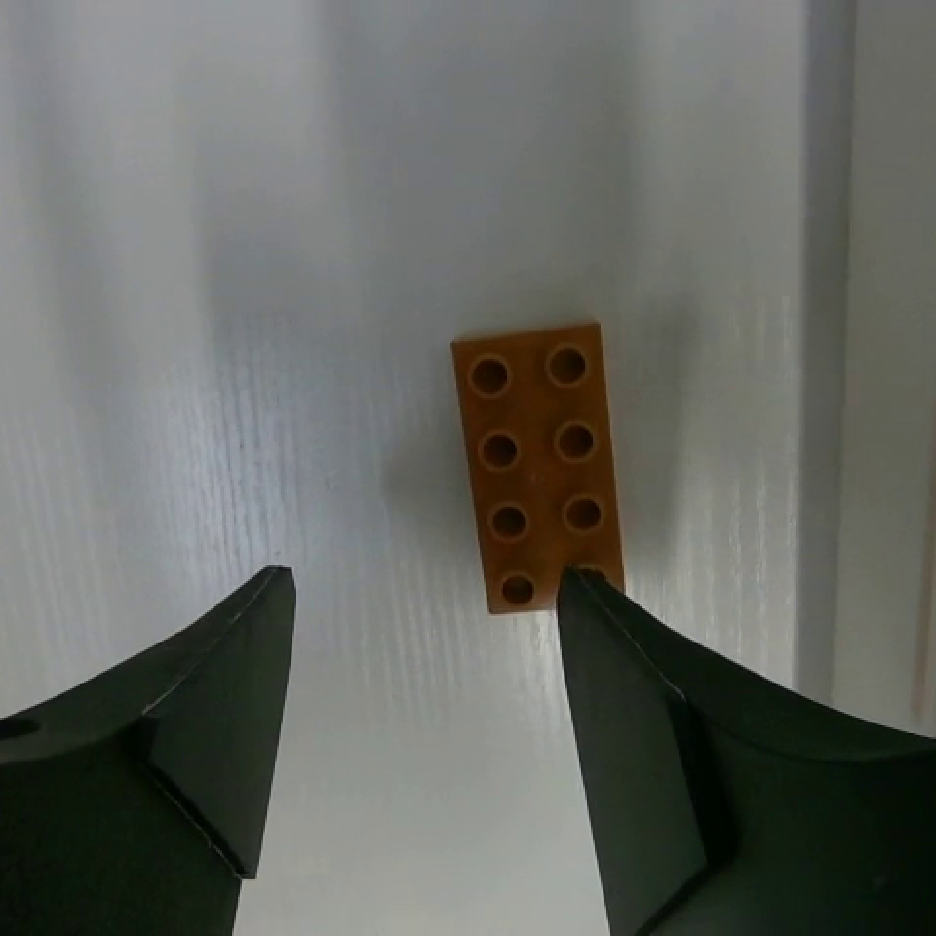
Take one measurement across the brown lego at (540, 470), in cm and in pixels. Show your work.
Physical size ≈ 3.1 cm
Edge pixels: (471, 479), (612, 461)
Size in pixels = sqrt((612 - 471)^2 + (479 - 461)^2) = 142 px
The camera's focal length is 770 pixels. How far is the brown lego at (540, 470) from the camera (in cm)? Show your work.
Depth = focal length * physical size / size in pixels = 770 * 3.1 / 142 = 16.8 cm
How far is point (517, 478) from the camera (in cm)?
16.6
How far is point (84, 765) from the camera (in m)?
0.063
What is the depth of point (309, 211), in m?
0.165
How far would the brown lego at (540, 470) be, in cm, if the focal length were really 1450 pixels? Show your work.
Depth = focal length * physical size / size in pixels = 1450 * 3.1 / 142 = 31.7 cm
